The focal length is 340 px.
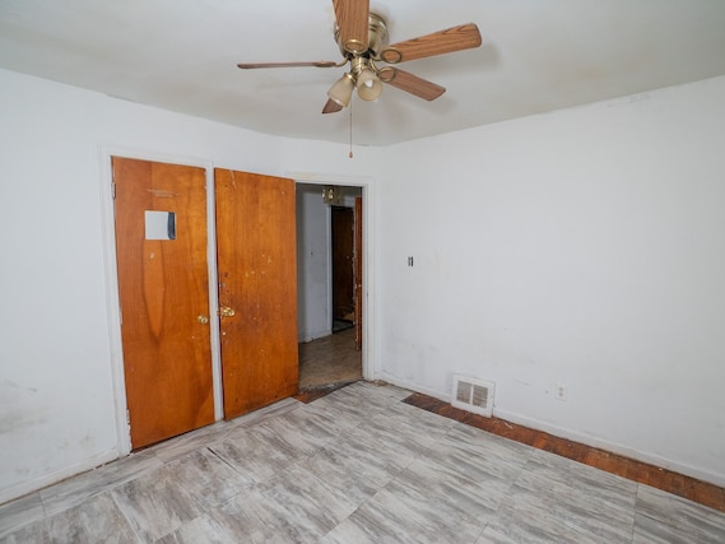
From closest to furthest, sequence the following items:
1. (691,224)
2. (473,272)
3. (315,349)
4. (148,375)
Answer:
1. (691,224)
2. (148,375)
3. (473,272)
4. (315,349)

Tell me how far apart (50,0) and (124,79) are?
706 mm

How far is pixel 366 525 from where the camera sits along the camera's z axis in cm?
182

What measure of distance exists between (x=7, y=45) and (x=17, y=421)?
2037 mm

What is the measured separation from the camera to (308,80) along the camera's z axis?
2.07 meters

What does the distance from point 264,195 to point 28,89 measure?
151cm

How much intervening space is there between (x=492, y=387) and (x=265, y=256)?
229 centimetres

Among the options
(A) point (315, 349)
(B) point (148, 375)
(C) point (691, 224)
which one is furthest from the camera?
(A) point (315, 349)

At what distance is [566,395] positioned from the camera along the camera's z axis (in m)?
2.57

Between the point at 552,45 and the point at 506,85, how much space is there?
45 centimetres

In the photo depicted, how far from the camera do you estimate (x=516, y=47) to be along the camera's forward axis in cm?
168

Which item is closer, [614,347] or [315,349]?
[614,347]

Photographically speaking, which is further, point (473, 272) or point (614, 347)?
point (473, 272)

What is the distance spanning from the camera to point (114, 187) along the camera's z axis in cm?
232

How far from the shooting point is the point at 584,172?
2406mm

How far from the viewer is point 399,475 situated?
2204 mm

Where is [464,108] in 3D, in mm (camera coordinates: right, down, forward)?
(749, -1192, 2483)

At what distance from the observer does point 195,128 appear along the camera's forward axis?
272cm

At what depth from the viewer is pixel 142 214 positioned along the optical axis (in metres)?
2.44

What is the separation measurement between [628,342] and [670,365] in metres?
0.25

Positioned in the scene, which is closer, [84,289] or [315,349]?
[84,289]

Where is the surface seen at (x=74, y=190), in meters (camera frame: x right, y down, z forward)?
(-1.81, -0.51, 2.21)

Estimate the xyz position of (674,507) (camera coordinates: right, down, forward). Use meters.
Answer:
(1.77, 1.33, 1.89)
